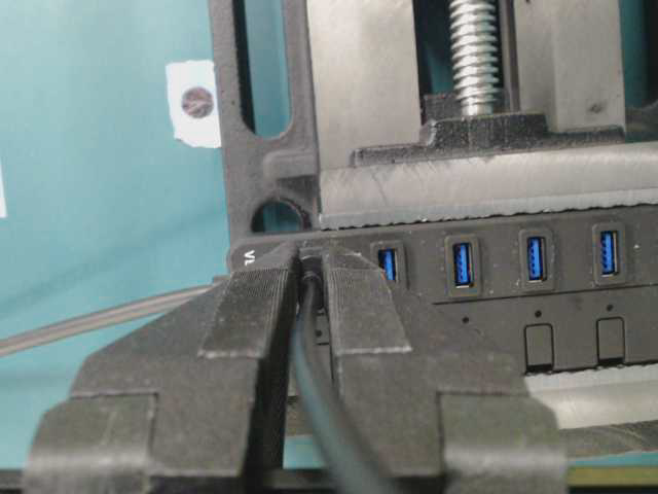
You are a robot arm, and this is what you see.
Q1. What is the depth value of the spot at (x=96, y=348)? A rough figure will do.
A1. 239 mm

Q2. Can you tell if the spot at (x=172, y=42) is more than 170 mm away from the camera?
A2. yes

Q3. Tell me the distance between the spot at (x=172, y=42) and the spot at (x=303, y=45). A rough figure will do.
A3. 47 mm

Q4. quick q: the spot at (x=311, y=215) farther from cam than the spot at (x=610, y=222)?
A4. yes

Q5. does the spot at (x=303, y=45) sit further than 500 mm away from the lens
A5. no

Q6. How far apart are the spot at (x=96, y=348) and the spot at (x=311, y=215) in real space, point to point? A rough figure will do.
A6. 92 mm

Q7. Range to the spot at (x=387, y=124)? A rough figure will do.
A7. 207 mm

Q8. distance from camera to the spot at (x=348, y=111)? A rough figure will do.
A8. 206 mm

